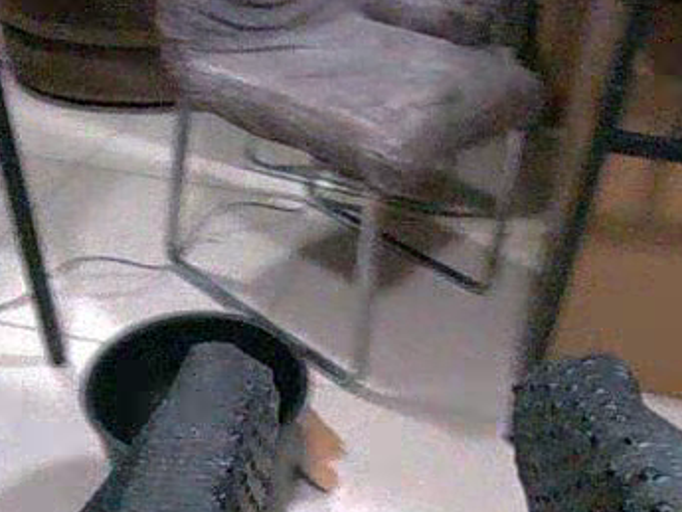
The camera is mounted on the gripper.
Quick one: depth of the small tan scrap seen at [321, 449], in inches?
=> 40.7 inches
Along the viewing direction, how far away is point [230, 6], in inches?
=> 45.7 inches
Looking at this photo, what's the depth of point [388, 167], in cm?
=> 94.7 centimetres
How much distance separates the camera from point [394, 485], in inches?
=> 39.7 inches
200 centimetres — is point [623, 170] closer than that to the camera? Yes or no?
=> yes
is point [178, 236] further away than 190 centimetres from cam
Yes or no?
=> no
